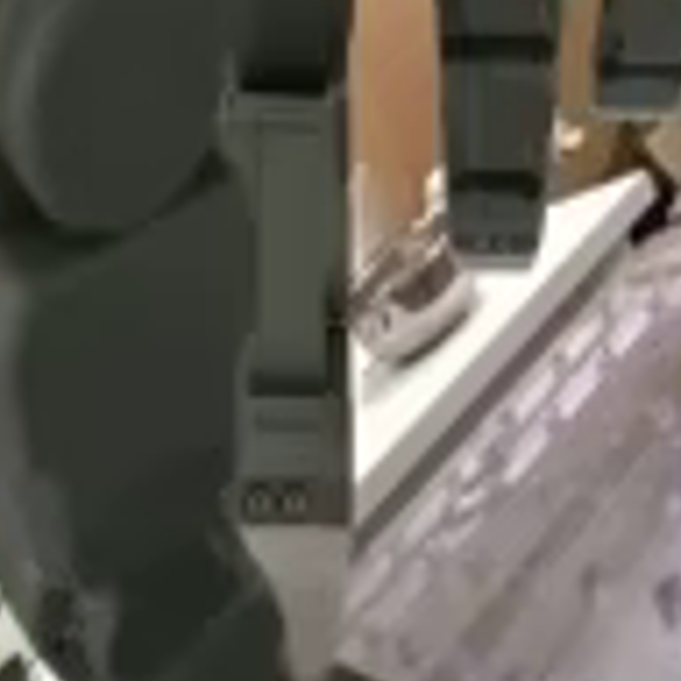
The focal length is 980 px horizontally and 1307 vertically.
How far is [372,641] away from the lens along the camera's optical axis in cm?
25.1

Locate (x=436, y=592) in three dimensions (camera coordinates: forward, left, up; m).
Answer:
(0.248, -0.025, -0.049)

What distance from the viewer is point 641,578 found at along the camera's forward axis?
0.188 m

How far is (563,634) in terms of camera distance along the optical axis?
0.192 metres

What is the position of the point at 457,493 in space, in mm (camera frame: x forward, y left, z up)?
(290, -35, -35)

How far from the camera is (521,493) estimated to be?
26.0 centimetres

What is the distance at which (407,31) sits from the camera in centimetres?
294.8

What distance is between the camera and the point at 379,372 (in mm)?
780

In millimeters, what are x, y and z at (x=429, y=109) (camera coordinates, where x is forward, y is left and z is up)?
(2951, -271, 516)

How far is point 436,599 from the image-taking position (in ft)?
0.802

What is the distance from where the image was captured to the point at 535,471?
0.263 m

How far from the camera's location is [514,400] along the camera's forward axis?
0.317m
